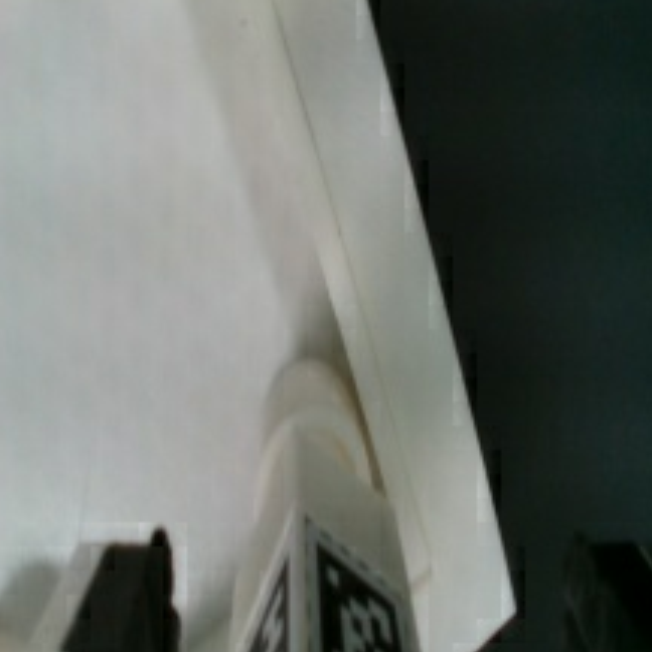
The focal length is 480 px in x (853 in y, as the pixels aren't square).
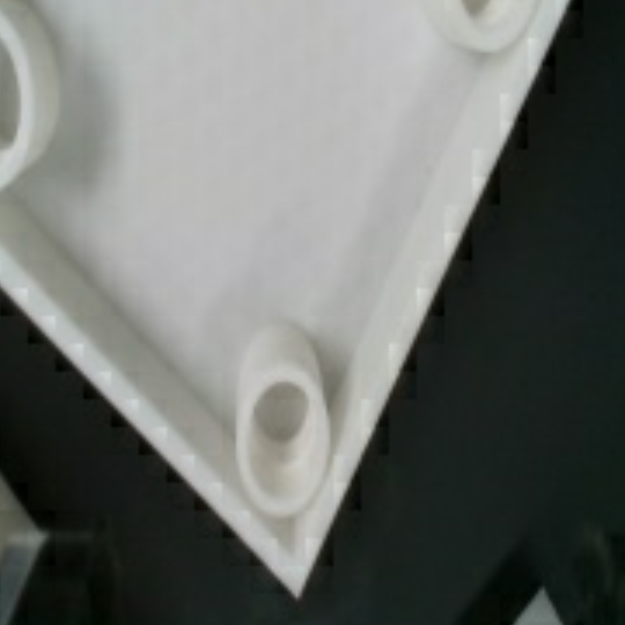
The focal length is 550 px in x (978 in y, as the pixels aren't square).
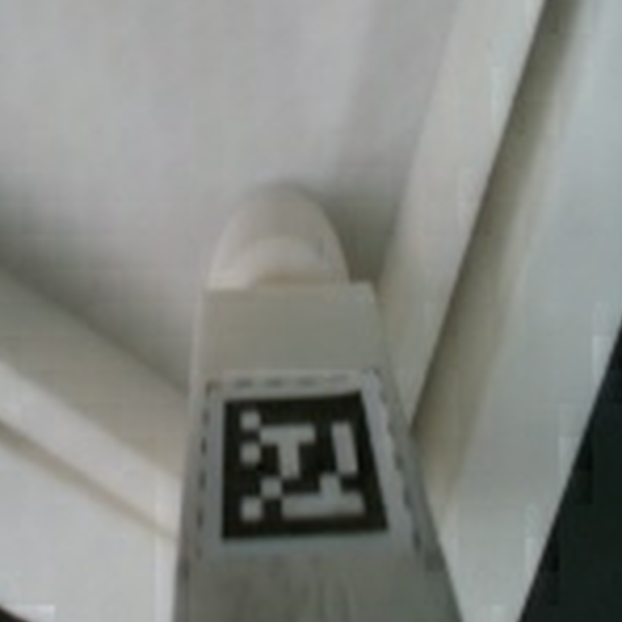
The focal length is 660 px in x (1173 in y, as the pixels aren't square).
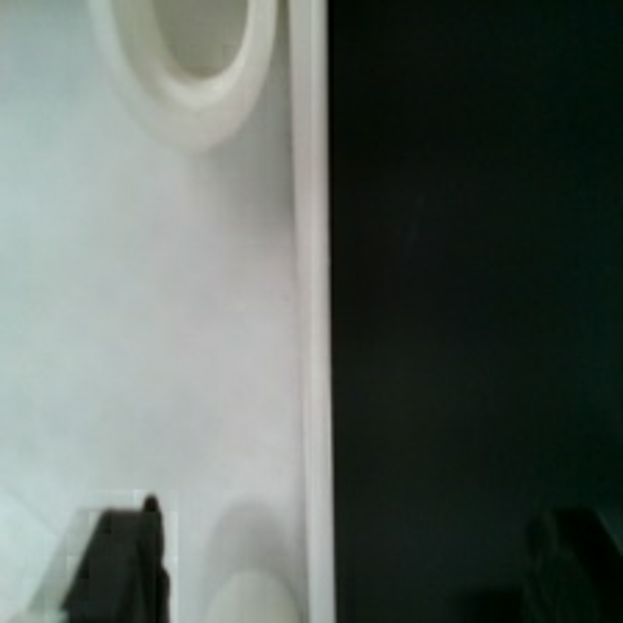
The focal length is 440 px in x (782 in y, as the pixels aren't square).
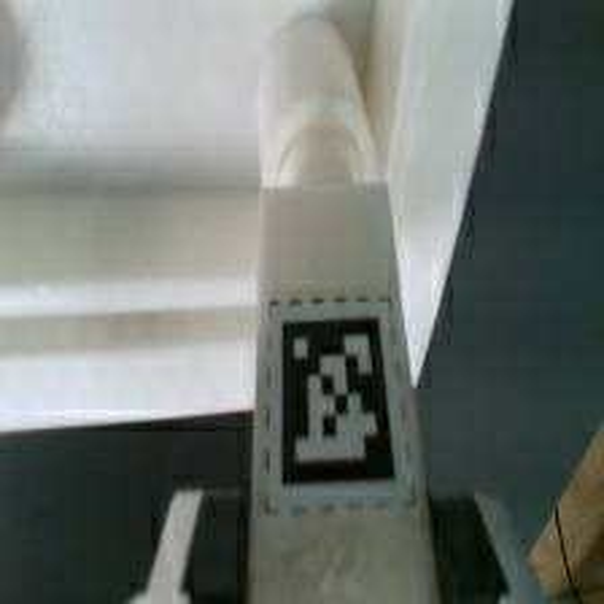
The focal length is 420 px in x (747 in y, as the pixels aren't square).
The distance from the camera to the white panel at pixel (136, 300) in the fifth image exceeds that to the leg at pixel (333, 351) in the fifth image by 0.05 m.
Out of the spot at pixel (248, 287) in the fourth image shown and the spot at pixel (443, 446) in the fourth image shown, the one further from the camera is the spot at pixel (443, 446) in the fourth image shown.
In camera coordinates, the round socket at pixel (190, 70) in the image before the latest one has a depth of 0.10 m.
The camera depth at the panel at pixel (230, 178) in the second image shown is 0.20 m.
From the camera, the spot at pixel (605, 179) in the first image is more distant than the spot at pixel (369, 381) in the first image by 0.03 m.
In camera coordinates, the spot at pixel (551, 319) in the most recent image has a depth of 0.21 m.
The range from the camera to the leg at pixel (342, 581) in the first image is 0.10 m.
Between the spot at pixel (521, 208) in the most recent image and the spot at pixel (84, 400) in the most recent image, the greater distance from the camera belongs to the spot at pixel (521, 208) in the most recent image.
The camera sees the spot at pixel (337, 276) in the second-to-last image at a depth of 0.12 m.
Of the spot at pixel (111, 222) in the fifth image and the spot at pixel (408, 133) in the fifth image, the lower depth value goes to the spot at pixel (408, 133) in the fifth image.
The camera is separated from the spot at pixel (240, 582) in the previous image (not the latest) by 0.14 m.
